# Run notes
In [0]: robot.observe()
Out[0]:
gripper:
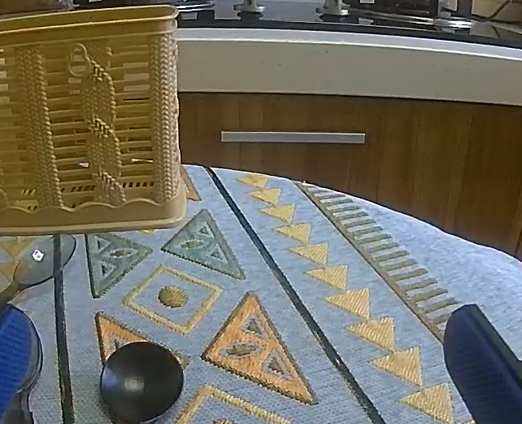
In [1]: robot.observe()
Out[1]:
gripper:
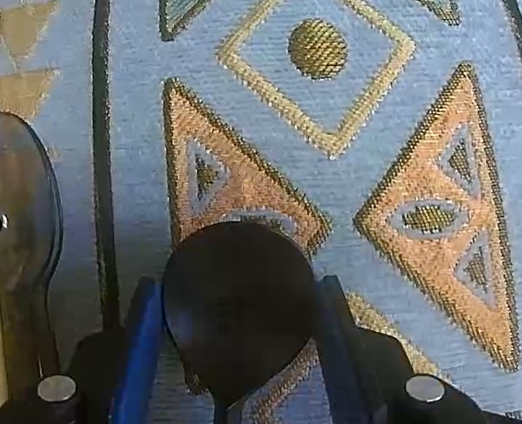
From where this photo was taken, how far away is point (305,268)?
roughly 12.3 cm
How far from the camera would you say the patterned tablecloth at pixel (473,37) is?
roughly 16.2 cm
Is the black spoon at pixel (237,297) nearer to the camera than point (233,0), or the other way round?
the black spoon at pixel (237,297)
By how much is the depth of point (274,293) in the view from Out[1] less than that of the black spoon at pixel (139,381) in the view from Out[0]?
8.7 cm
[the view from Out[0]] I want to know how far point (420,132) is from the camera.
roughly 49.3 cm
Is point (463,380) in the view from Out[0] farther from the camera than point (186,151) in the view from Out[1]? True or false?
false
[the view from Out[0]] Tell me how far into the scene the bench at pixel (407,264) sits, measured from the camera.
roughly 31.1 cm
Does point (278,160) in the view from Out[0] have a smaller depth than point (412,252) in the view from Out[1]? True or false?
false
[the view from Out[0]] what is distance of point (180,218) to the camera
roughly 34.9 cm
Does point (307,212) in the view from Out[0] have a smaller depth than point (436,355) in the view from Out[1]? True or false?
false
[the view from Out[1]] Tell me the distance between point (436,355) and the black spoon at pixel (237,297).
roughly 7.2 cm
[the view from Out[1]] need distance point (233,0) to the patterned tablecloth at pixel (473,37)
roughly 8.9 cm
